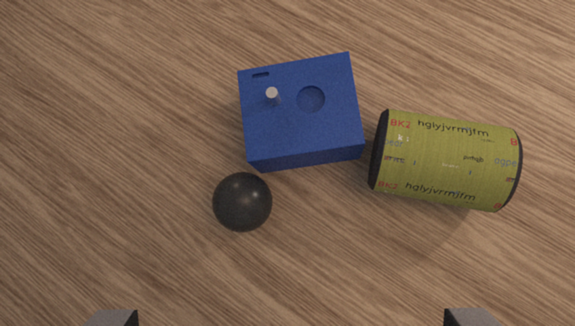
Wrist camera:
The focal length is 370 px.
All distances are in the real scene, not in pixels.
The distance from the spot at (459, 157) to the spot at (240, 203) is 18.2 cm.
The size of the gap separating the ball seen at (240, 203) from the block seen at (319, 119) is 0.5 cm.
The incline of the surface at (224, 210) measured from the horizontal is 30 deg.
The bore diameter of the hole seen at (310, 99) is 2.5 cm.
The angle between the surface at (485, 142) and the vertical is 72 deg.
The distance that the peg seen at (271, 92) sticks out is 2.1 cm.
